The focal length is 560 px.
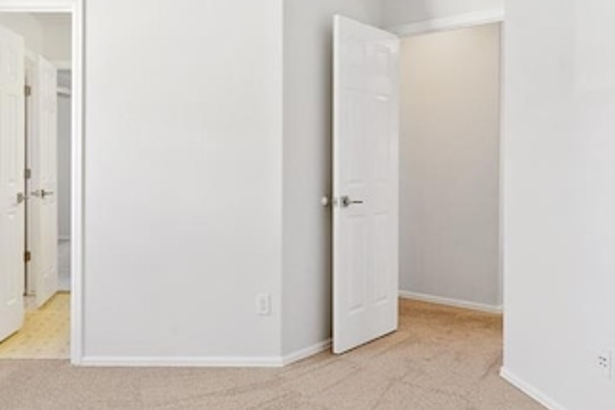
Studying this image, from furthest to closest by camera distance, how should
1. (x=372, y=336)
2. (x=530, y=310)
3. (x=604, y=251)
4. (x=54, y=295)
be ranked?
(x=54, y=295), (x=372, y=336), (x=530, y=310), (x=604, y=251)

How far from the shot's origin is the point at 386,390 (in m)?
3.10

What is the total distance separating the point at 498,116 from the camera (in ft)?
16.4

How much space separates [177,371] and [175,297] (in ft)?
1.38

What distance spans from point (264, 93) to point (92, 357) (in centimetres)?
187

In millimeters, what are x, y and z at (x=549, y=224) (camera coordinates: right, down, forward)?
(1150, 91, 3030)

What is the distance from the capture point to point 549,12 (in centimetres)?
298

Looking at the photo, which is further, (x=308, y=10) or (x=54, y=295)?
(x=54, y=295)

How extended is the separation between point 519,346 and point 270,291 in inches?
53.4

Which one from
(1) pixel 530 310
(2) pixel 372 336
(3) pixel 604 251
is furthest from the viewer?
(2) pixel 372 336

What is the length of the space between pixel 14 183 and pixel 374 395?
273cm

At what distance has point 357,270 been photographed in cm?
381

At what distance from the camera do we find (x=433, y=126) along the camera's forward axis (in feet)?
17.4

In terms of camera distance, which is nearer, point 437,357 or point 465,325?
point 437,357

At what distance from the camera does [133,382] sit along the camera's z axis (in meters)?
2.97

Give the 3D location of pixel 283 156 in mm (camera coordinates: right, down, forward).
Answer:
(-161, -291, 3368)

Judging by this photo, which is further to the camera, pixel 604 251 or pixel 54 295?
pixel 54 295

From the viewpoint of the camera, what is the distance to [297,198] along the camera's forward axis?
348cm

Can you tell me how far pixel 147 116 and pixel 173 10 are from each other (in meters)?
0.65

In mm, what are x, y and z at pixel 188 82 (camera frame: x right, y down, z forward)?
(-712, -727, 3235)

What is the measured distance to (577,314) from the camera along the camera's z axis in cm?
285

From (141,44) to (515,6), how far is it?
2.08m

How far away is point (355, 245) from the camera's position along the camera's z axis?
12.4ft
